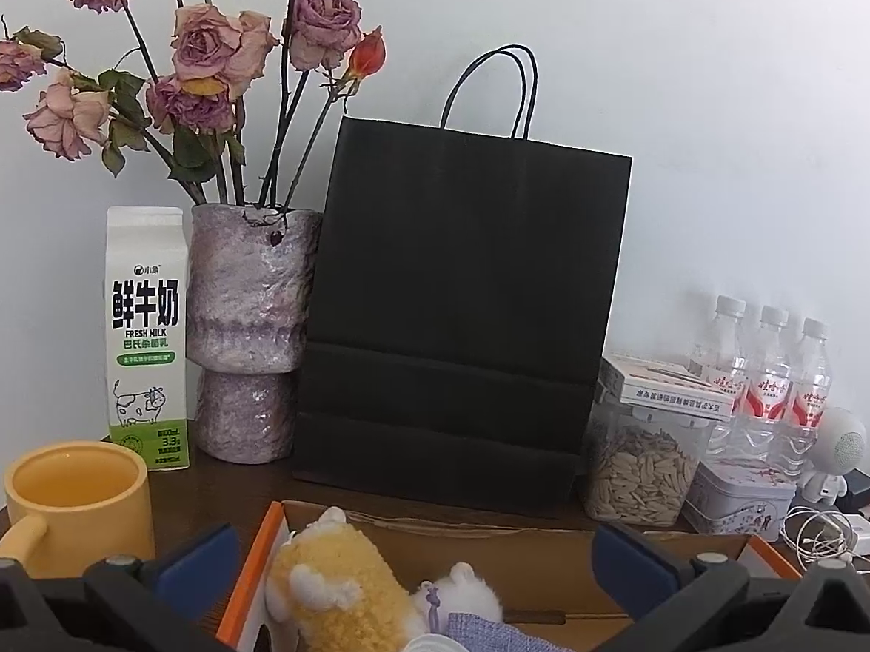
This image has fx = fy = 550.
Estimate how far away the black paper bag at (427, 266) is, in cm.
46.5
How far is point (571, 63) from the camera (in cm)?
48.9
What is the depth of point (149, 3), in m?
0.485
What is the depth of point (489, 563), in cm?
32.9
